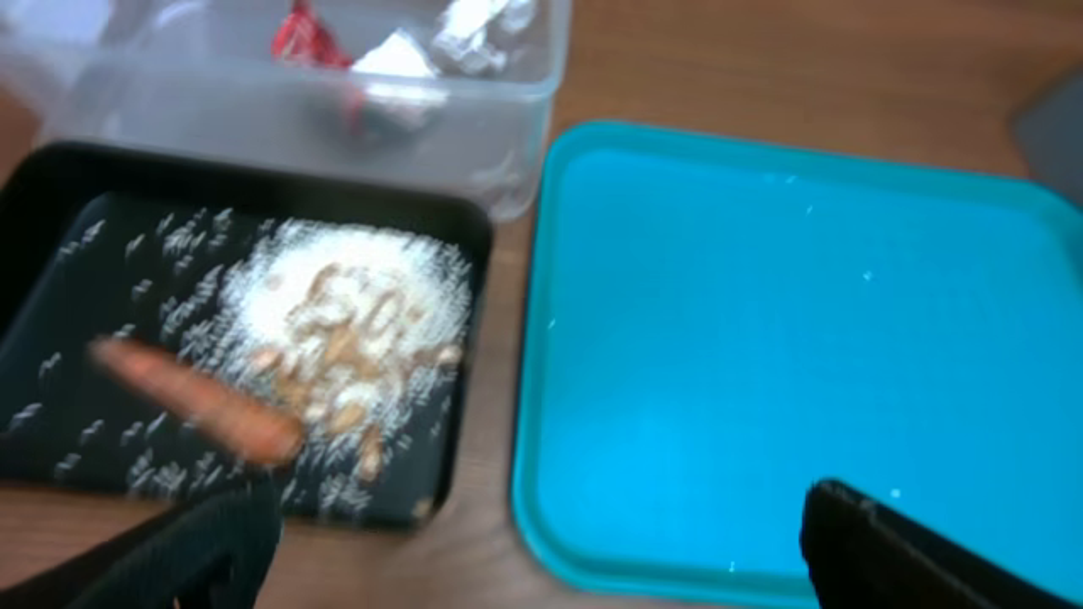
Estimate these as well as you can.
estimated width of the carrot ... 2.5 centimeters.
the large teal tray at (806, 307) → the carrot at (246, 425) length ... 33.8 centimeters.
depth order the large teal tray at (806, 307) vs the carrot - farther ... The large teal tray.
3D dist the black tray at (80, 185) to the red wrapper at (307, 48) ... 16.7 centimeters.
